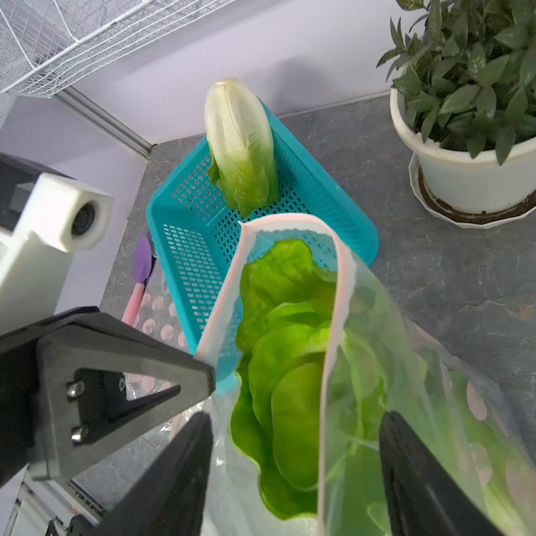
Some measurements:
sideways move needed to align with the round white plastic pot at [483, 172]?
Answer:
16.7 cm to the right
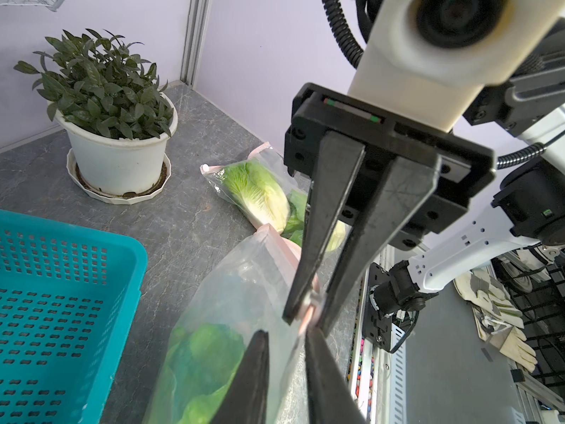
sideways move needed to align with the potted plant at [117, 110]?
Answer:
24.2 cm to the left
